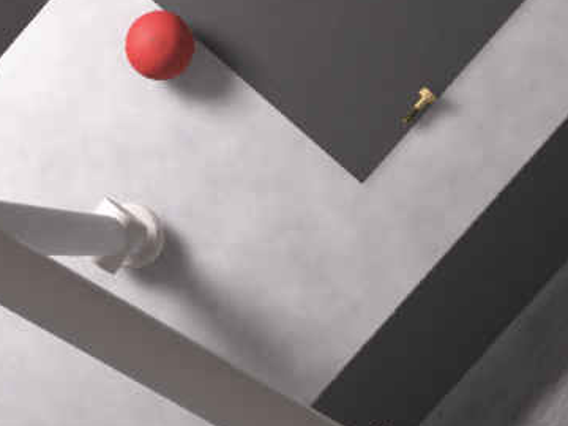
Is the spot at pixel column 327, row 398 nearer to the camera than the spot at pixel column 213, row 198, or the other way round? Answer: The spot at pixel column 213, row 198
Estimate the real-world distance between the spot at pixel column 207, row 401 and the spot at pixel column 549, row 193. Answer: 5.2 feet
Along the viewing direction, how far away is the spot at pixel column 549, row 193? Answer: 7.7 feet
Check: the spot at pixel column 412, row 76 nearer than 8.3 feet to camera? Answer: Yes
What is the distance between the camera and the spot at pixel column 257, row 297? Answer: 4.9 feet
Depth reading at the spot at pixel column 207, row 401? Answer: 2.8 feet
